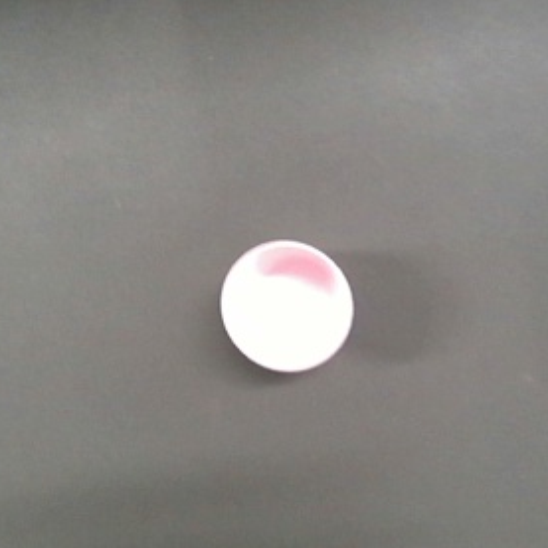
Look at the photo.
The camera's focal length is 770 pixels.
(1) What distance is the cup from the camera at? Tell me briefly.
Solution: Estimated at 19.7 inches.
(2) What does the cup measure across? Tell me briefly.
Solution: It measures about 3.3 inches.
